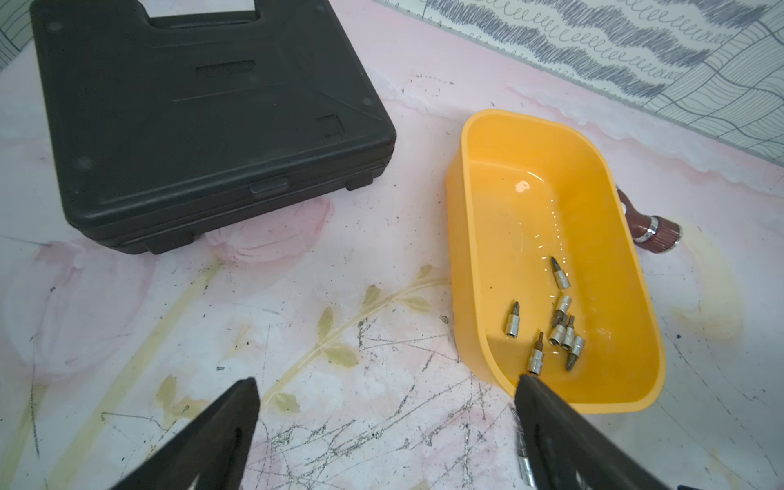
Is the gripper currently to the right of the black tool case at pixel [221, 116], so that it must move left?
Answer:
yes
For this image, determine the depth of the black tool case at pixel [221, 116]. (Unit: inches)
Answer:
around 7.9 in
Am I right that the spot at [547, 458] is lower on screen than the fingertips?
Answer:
yes
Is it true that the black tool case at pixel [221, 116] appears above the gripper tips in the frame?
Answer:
yes
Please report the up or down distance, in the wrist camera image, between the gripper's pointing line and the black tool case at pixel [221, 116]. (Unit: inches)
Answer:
up by 2.8 in
